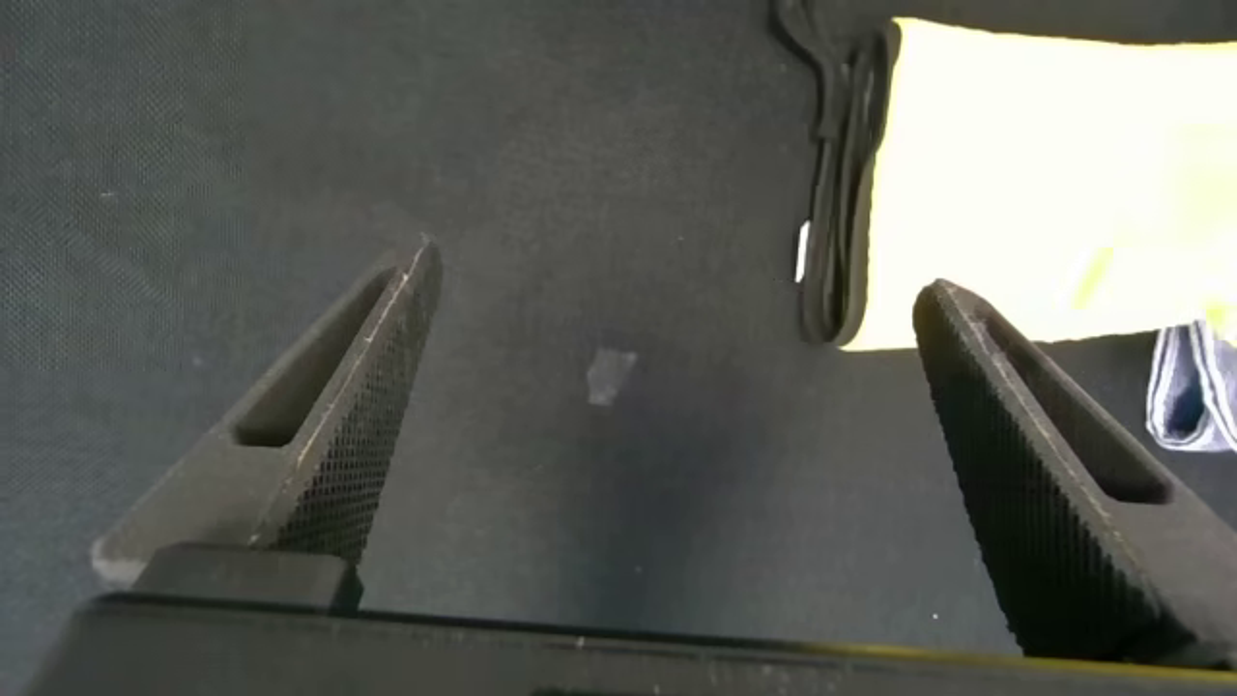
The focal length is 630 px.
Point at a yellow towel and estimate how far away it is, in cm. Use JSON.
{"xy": [1046, 174], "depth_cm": 30.3}
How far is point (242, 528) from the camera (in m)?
0.069
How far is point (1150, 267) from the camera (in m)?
0.328
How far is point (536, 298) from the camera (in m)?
0.264
